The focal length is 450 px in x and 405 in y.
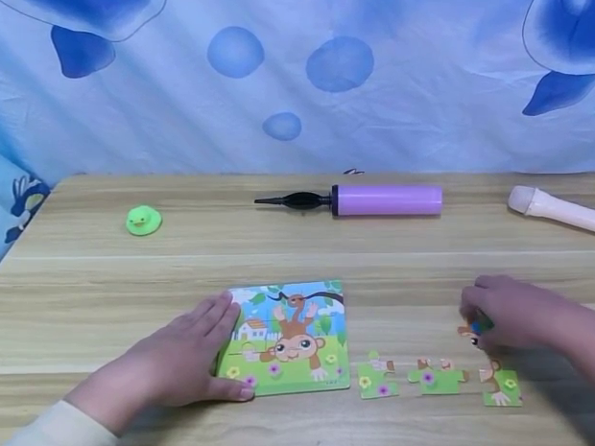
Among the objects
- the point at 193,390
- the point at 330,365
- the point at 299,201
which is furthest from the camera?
the point at 299,201

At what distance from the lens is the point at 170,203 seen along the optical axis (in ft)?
2.413

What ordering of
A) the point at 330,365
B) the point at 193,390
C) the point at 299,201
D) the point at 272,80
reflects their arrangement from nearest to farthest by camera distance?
1. the point at 193,390
2. the point at 330,365
3. the point at 272,80
4. the point at 299,201

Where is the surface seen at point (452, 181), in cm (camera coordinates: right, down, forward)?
(26.4, -7.9, 73.1)

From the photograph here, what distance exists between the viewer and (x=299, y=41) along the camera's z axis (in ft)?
1.768

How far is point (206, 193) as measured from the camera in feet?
2.432

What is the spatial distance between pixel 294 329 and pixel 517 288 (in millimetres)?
266

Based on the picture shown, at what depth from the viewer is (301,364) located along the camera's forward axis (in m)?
0.529

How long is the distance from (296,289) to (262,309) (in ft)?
0.168

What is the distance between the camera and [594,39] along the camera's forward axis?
0.470 meters

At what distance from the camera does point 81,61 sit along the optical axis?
0.598m

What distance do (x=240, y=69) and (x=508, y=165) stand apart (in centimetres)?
45.7

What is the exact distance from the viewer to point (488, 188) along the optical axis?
696mm

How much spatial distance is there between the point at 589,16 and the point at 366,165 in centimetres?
39.1

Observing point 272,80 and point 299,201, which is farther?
point 299,201

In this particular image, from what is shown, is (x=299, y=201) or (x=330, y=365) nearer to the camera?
(x=330, y=365)

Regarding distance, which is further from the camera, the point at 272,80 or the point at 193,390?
the point at 272,80

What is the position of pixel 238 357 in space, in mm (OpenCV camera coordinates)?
(-64, 169, 544)

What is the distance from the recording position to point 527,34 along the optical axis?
46.6 cm

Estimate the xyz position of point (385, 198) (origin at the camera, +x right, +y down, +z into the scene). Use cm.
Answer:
(13.0, -3.9, 64.6)

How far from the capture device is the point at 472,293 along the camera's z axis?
1.629 feet

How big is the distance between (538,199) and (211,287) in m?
0.487

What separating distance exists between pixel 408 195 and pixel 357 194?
2.98 inches
